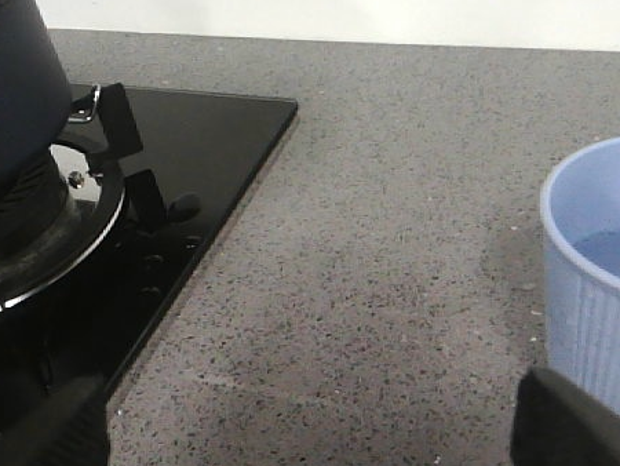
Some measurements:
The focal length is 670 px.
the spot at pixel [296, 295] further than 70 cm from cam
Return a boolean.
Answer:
false
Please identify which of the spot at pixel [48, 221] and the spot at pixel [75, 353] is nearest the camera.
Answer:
spot at pixel [75, 353]
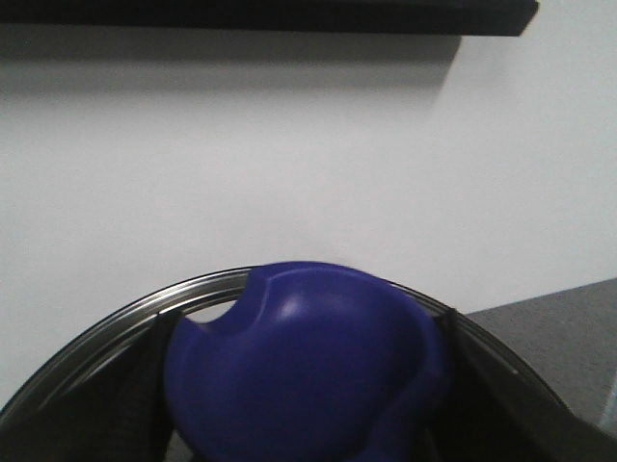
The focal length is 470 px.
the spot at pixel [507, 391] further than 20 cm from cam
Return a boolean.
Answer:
false
